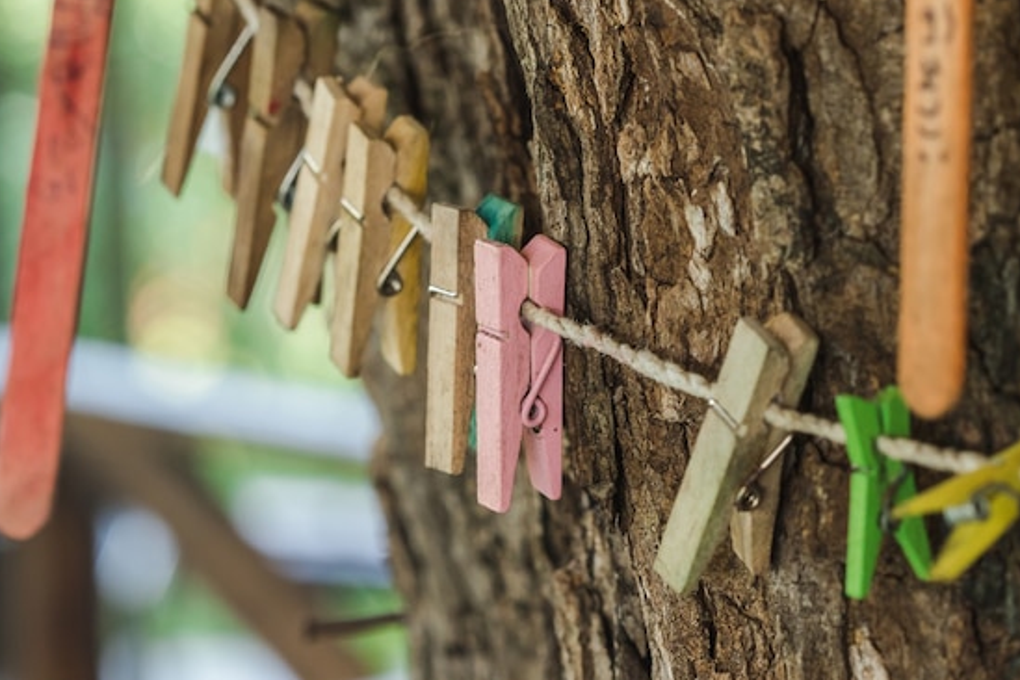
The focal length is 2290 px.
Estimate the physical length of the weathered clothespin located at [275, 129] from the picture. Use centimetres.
roughly 4.5 centimetres
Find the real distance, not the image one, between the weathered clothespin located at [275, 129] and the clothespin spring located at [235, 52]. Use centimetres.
roughly 2.0 centimetres
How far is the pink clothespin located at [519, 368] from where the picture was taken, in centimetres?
roughly 28.9 centimetres
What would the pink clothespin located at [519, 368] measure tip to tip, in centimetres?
roughly 3.3 centimetres
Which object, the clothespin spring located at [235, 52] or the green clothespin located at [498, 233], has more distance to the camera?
the clothespin spring
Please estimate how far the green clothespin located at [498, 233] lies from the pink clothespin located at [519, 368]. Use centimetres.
roughly 1.8 centimetres
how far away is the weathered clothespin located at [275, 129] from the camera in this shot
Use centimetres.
roughly 33.7 centimetres
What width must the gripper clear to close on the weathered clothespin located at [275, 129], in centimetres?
roughly 0.8 centimetres
